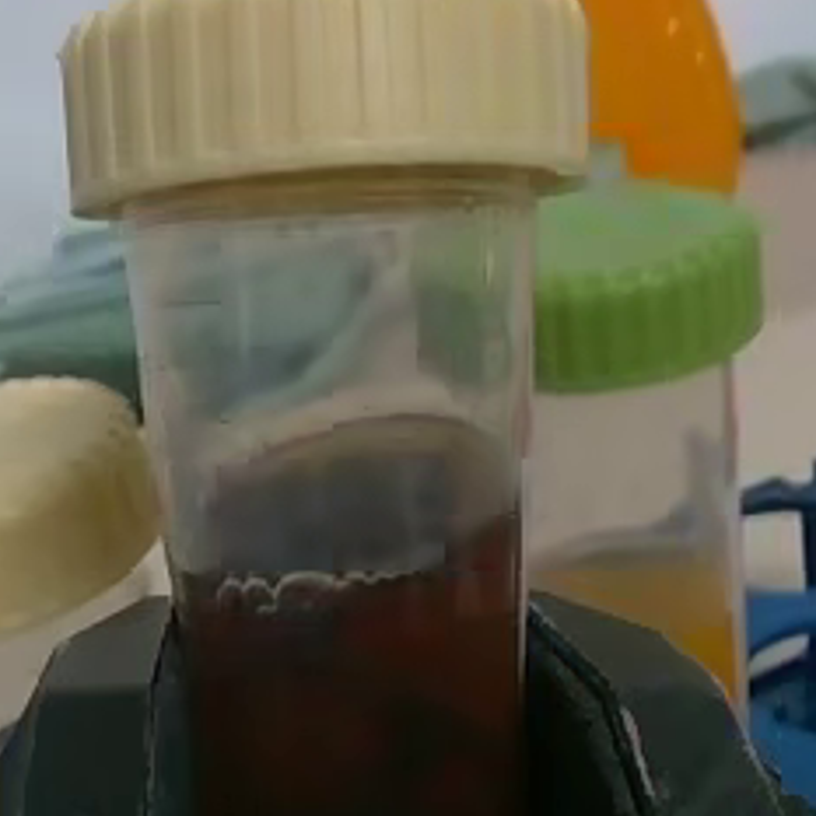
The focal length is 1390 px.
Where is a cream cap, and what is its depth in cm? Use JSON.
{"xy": [323, 78], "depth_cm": 7.1}
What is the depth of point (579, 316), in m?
0.13
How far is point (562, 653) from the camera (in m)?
0.09
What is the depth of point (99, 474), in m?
0.12
